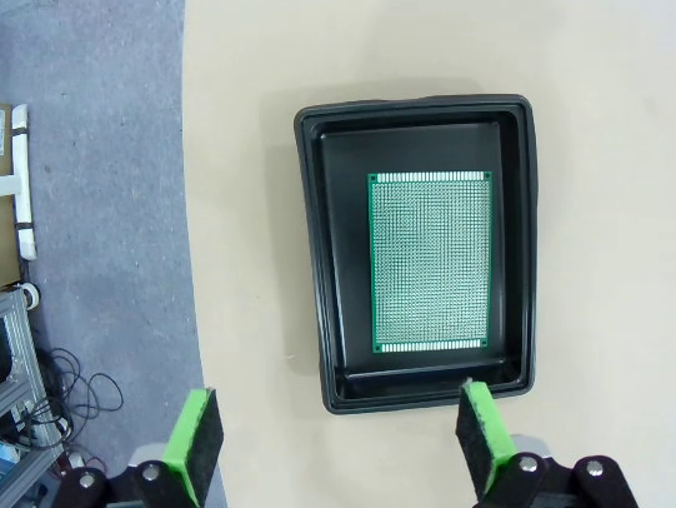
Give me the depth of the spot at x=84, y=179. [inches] 45.3 inches
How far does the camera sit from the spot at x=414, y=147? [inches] 10.6 inches
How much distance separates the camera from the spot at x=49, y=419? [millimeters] 1202 millimeters
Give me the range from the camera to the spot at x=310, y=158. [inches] 9.7 inches
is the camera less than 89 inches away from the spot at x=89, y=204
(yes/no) yes
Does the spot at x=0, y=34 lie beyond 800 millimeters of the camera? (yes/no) yes
